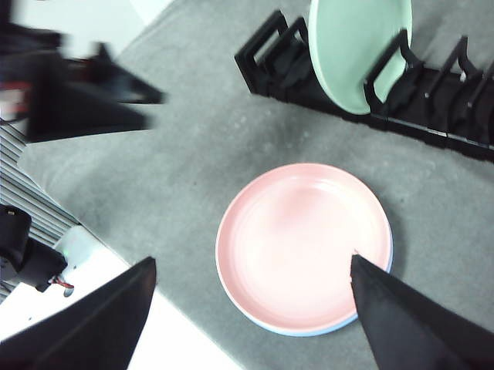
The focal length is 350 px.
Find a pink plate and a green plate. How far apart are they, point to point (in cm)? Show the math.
Pink plate: at (292, 230), depth ≈ 43.7 cm
Green plate: at (350, 31), depth ≈ 43.5 cm
Difference across the image ≈ 26.0 cm
Depth difference = 43.7 − 43.5 = 0.2 cm
Distance = √(difference across the image² + depth difference²) = √(26.0² + 0.2²) = 26.0 cm
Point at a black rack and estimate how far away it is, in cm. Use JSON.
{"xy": [441, 107], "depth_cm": 42.7}
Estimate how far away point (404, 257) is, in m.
0.378
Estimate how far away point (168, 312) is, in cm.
44.7
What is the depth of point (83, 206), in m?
0.613
